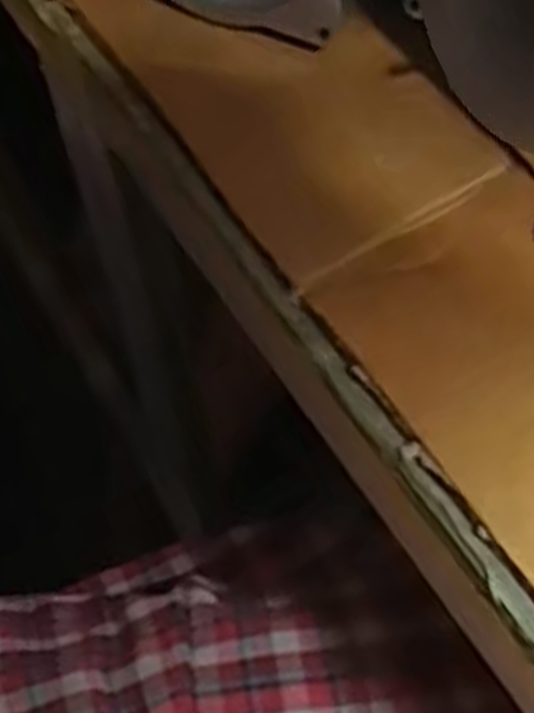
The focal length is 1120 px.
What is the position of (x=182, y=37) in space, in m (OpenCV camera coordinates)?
(-0.038, -0.142, 0.487)

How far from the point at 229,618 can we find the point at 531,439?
0.539ft

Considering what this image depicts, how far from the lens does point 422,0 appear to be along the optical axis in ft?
1.44

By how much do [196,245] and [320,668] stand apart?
16.7 centimetres

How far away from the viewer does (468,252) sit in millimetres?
401

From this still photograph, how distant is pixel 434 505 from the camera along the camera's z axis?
1.144 feet

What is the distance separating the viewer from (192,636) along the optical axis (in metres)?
0.46

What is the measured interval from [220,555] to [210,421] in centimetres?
53.9

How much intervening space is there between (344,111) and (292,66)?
0.04 metres

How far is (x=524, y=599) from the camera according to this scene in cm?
32.9

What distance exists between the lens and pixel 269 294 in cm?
39.9

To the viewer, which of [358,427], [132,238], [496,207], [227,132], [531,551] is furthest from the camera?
[132,238]

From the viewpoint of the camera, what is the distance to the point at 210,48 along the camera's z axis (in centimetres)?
48.0

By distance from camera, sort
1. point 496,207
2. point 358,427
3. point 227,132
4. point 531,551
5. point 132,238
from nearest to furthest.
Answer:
point 531,551 → point 358,427 → point 496,207 → point 227,132 → point 132,238

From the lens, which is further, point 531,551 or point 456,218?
point 456,218

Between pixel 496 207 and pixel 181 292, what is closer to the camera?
pixel 496 207

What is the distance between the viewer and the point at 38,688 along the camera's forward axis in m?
0.45

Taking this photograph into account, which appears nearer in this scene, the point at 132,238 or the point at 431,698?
the point at 431,698

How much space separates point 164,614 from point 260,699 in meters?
0.06

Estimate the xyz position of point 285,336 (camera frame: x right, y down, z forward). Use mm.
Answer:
(7, -7, 389)

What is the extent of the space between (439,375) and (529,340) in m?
0.03

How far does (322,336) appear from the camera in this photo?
387 mm

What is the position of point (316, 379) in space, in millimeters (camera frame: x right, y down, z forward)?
(17, 8, 382)
